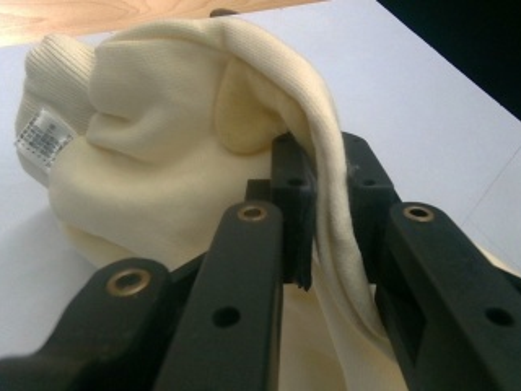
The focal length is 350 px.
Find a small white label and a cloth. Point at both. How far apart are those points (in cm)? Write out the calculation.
Small white label: at (46, 136), depth ≈ 12.8 cm
Cloth: at (175, 100), depth ≈ 11.4 cm
Offset across the image ≈ 5.3 cm
Depth offset = 12.8 - 11.4 = 1.4 cm
Straight-line distance = sqrt(offset across the image^2 + depth offset^2) = sqrt(5.3^2 + 1.4^2) = 5.5 cm
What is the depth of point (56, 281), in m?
0.170
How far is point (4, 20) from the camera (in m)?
0.273
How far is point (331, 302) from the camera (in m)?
0.096
